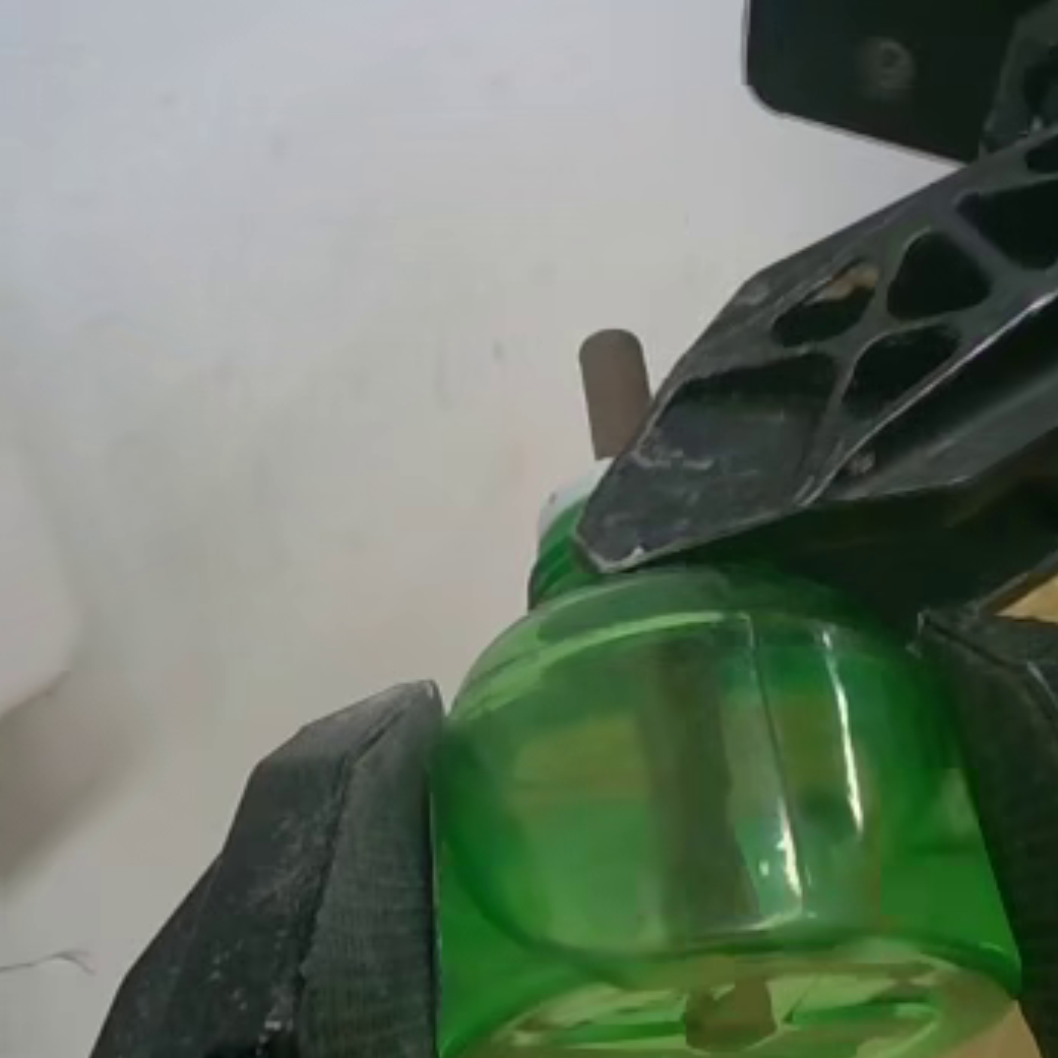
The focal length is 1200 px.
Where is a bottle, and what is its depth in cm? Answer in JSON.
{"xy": [711, 882], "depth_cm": 8.5}
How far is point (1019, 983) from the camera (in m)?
0.089
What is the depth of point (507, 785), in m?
0.093
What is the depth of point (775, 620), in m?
0.095
